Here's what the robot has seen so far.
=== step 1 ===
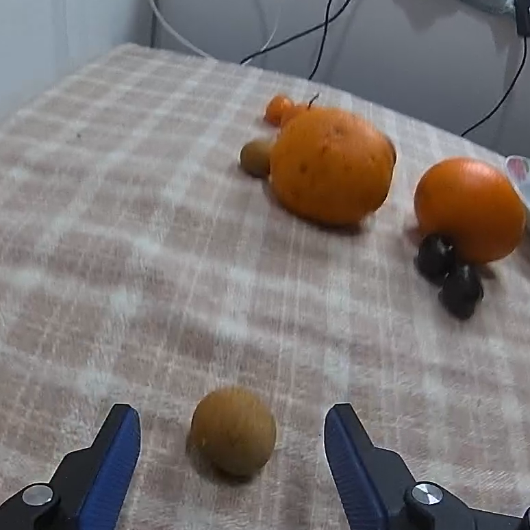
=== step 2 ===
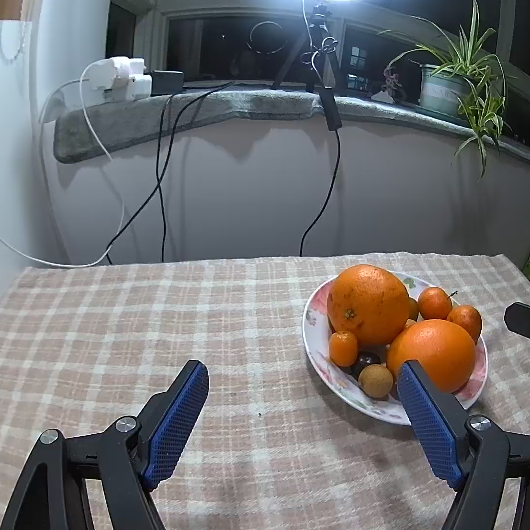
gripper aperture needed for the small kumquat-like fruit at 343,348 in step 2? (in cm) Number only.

2

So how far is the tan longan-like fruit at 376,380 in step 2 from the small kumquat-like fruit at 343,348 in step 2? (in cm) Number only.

4

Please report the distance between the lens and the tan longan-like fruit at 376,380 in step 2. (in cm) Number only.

20

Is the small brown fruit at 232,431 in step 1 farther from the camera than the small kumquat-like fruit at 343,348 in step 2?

Nope.

